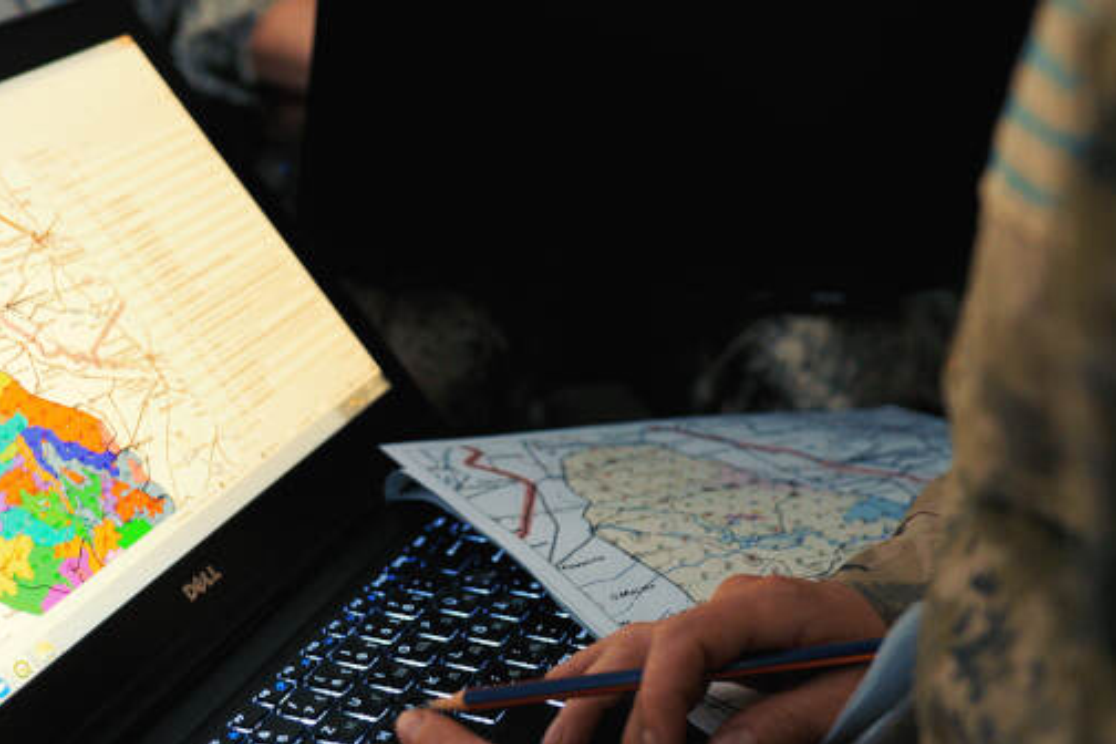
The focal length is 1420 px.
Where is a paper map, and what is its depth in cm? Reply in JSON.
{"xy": [683, 501], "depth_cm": 69.9}
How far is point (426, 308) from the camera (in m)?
0.938
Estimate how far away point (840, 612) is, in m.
0.565
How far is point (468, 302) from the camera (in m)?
0.950
